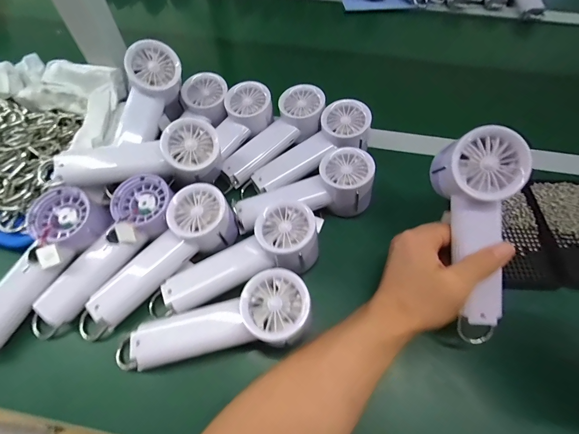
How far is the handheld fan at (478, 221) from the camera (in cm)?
28.9
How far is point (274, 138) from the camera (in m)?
0.400
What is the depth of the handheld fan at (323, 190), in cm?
37.9
